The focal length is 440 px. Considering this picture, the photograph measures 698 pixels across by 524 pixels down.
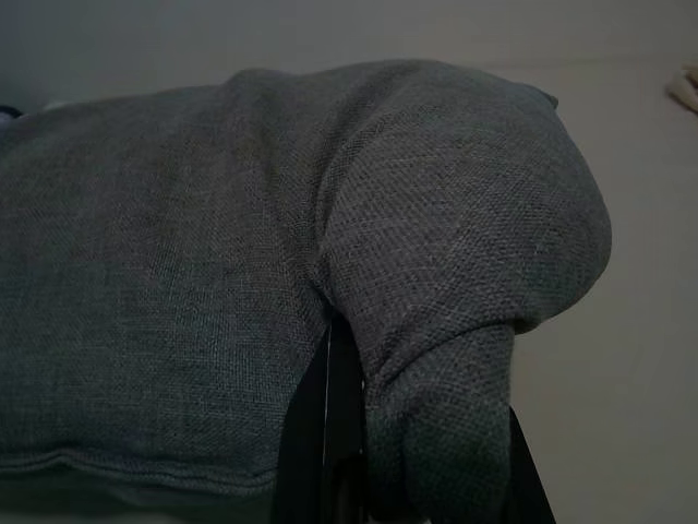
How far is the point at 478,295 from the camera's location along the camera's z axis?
0.070 m

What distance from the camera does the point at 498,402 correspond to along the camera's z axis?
0.063 m

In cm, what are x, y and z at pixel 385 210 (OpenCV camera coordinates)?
(0.7, -1.0, 8.7)

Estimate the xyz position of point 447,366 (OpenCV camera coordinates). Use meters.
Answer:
(0.014, 0.016, 0.064)

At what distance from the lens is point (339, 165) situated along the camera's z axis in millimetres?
110

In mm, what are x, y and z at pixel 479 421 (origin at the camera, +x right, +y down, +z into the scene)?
(18, 23, 60)

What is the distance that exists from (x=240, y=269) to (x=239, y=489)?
0.053 metres

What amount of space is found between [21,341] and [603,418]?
8.92 inches

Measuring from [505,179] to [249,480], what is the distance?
0.087 metres

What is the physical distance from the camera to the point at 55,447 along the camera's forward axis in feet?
0.372

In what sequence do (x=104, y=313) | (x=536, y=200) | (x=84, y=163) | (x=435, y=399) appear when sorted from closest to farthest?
(x=435, y=399) → (x=536, y=200) → (x=104, y=313) → (x=84, y=163)

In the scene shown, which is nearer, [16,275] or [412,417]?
[412,417]

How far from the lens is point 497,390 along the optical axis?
63mm

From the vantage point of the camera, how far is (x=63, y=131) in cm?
17.7

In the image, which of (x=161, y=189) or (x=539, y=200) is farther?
(x=161, y=189)

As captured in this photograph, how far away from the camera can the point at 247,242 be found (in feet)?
0.391

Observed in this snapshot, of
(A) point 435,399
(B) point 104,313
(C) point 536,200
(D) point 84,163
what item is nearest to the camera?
(A) point 435,399

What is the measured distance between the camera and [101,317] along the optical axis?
4.59 inches

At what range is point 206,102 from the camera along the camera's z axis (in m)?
0.171

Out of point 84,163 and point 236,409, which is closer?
point 236,409

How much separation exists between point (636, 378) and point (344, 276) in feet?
0.658

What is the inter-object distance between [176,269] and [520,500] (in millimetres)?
97

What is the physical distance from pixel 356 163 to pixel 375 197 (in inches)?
0.63
